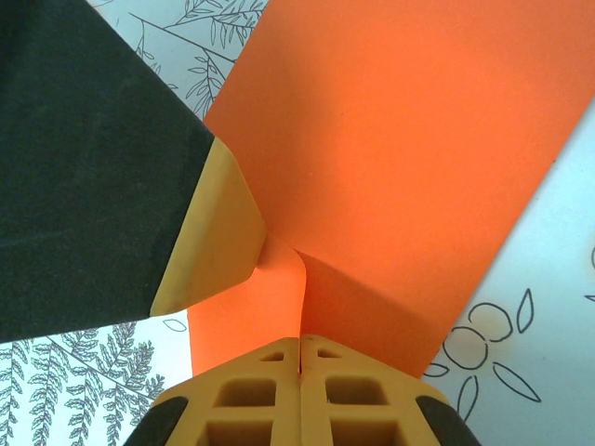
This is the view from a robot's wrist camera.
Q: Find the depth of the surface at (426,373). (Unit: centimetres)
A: 8.5 centimetres
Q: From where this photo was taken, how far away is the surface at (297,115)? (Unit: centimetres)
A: 11.1 centimetres
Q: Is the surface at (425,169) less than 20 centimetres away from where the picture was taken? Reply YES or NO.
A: YES
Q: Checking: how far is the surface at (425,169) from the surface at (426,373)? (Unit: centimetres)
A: 4.9 centimetres
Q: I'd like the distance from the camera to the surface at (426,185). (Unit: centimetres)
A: 9.2 centimetres
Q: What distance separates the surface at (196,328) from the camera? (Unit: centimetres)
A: 11.1 centimetres
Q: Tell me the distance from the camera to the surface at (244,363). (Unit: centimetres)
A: 7.7 centimetres
